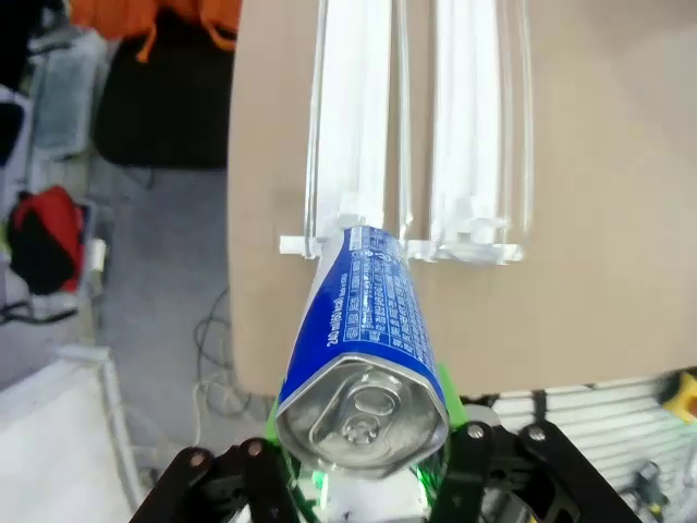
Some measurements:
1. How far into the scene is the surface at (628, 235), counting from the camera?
Around 15.4 in
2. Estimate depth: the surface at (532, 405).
Around 22.8 in
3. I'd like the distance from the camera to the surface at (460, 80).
Around 14.0 in
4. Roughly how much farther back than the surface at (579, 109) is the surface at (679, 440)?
Around 9.1 in
